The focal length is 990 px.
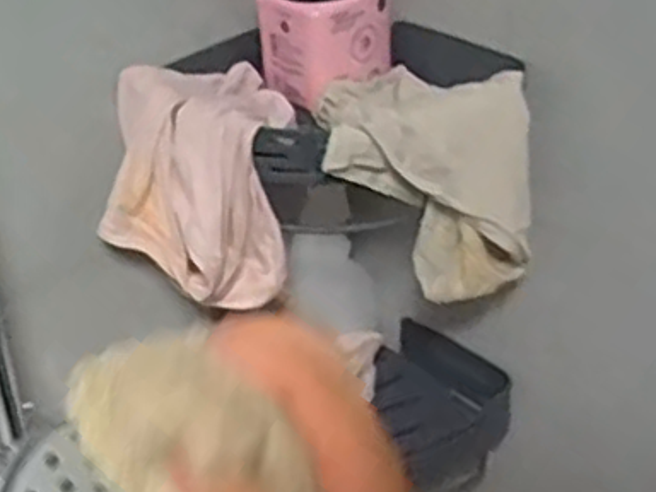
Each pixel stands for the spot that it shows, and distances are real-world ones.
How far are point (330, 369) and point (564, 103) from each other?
0.428m

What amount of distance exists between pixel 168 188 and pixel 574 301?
33.5 centimetres

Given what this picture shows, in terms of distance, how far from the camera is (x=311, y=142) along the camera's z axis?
0.696m

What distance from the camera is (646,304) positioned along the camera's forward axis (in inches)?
30.61

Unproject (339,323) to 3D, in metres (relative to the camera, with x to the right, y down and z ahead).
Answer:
(0.009, 0.073, 0.955)

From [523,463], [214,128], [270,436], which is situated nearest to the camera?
[270,436]

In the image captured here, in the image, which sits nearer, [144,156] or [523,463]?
[144,156]

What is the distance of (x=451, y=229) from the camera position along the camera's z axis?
2.426 feet

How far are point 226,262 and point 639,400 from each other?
1.148 feet

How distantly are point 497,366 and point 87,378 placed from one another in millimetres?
636

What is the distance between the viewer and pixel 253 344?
0.316 metres

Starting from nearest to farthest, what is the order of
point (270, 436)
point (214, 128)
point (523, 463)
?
point (270, 436)
point (214, 128)
point (523, 463)

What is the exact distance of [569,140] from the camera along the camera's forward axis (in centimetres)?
72.3

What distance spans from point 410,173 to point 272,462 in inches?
16.07

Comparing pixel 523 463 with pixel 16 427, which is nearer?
pixel 16 427

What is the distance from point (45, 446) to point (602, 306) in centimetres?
58.8

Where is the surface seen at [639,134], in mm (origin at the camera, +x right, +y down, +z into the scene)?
(204, -75, 681)

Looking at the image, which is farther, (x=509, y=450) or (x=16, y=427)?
(x=509, y=450)

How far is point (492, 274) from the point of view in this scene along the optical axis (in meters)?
0.738

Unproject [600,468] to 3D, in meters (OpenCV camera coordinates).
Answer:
(0.223, 0.183, 0.871)

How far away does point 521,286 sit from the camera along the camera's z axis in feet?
2.757

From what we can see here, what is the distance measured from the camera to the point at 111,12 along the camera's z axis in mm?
772

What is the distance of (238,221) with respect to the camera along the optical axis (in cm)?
72.2
